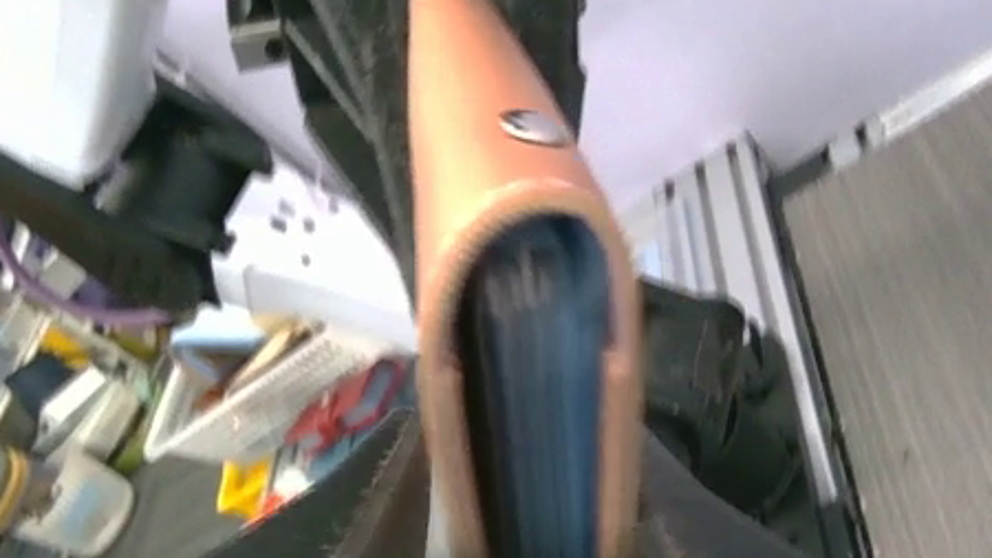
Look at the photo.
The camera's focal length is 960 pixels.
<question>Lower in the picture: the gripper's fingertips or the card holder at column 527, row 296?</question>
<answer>The gripper's fingertips.</answer>
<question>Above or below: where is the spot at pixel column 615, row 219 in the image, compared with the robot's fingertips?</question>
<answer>Above.</answer>
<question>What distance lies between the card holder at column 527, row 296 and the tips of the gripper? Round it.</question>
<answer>Approx. 6 cm.</answer>
